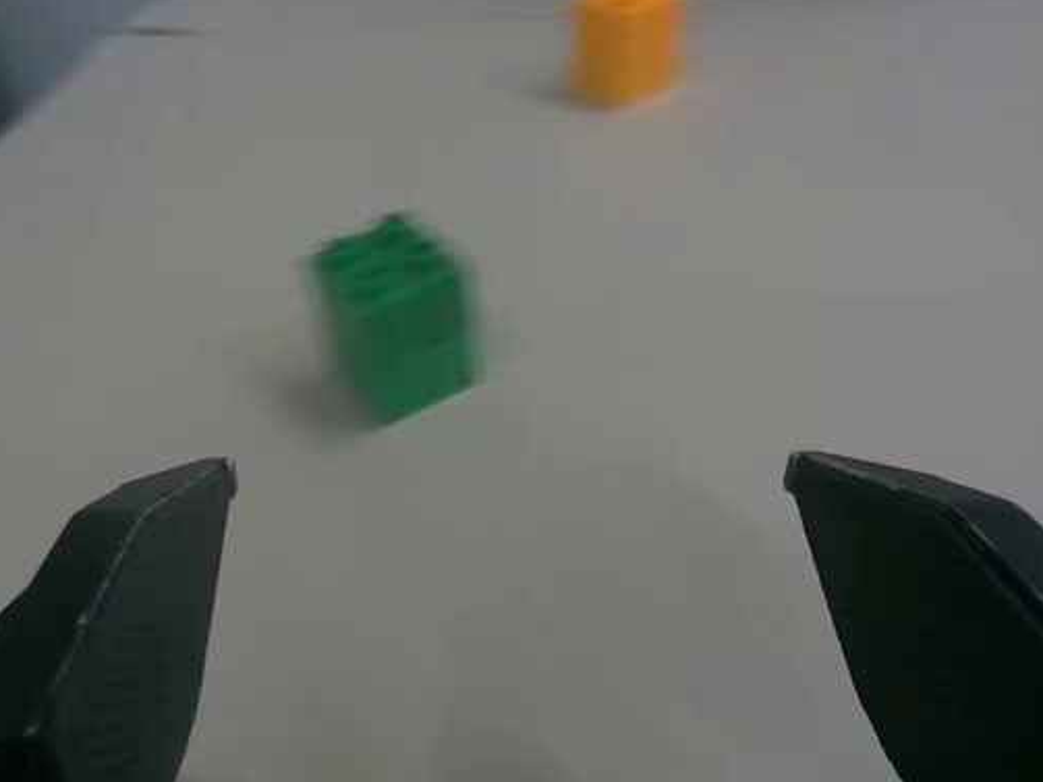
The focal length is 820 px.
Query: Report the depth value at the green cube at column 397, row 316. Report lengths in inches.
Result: 7.9 in
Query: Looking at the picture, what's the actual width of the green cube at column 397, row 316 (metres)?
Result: 0.040 m
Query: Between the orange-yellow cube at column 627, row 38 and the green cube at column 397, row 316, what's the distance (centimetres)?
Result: 19.5 cm
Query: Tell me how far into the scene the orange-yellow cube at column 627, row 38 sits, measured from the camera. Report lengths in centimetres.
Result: 32.1 cm
